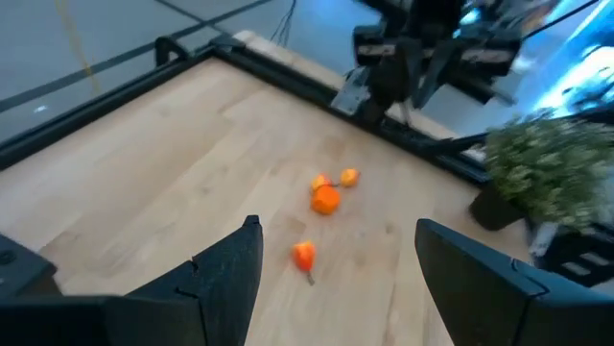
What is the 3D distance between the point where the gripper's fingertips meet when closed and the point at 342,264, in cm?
32.1

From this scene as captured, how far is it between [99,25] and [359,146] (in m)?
2.443

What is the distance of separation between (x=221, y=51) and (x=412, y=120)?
44.6 cm

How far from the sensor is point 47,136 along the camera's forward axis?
0.399m

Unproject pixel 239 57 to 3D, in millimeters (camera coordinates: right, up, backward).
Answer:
(-151, 256, -667)

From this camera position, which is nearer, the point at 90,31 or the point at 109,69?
the point at 109,69

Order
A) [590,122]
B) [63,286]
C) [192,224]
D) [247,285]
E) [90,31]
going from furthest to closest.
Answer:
[90,31]
[590,122]
[192,224]
[63,286]
[247,285]

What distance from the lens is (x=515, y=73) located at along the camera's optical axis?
100.2 cm

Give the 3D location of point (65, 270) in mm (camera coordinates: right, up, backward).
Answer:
(-248, -96, -313)

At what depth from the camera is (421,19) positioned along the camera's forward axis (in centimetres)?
35.9

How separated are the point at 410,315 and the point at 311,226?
17.1 centimetres

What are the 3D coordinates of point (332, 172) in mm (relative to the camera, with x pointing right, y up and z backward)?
(39, 6, -531)

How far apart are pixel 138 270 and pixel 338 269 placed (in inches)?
9.25

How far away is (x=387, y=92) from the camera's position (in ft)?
2.006

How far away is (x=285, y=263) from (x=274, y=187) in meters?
0.124

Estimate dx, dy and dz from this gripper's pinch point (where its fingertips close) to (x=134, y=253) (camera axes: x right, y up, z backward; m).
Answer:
(-0.205, -0.067, -0.235)

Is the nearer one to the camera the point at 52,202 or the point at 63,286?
the point at 63,286

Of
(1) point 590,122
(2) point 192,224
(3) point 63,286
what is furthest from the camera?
(1) point 590,122

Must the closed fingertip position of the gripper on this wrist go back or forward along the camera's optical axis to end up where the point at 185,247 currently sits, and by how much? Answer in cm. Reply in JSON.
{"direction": "forward", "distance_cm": 25.7}

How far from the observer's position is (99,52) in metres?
1.969

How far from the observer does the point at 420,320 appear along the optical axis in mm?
390

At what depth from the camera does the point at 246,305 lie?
8.6 cm

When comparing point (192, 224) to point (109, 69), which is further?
point (109, 69)

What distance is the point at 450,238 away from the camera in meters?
0.087

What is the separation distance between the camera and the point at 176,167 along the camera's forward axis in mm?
441

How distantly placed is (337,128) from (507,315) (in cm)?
57.3

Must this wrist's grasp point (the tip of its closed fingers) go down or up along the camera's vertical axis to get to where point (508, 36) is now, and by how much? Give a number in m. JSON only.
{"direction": "up", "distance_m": 0.168}
